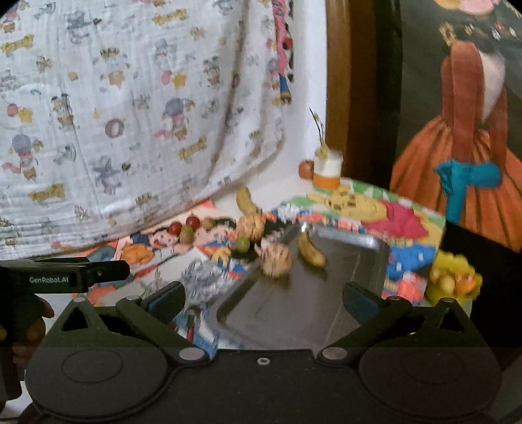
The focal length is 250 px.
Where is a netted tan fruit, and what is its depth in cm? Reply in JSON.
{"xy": [276, 259], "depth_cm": 35.4}
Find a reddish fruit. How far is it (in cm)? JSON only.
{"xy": [306, 170], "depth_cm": 72.4}
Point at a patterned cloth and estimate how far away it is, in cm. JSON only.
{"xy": [130, 114], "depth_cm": 35.1}
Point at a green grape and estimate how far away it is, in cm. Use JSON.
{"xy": [242, 245], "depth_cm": 42.9}
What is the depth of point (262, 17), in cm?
44.1
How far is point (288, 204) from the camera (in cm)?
59.0
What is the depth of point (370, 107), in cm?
71.9
